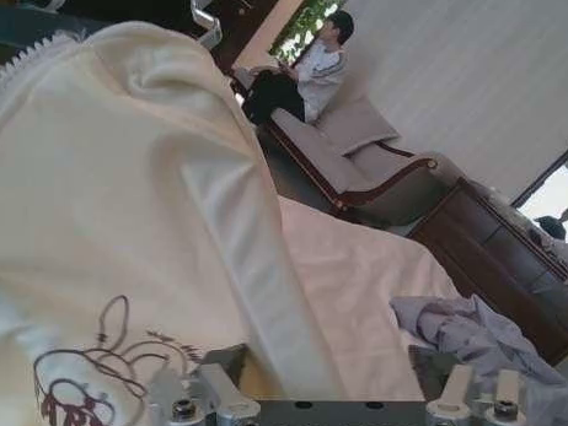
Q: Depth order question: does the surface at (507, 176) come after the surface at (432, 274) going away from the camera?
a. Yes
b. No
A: a
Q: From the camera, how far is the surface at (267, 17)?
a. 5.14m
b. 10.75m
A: a
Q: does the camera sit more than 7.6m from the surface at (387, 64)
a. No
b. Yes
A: a
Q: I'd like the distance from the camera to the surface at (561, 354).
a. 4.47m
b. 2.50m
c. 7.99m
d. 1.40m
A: b
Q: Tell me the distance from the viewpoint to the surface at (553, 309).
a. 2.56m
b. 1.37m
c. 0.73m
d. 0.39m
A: a
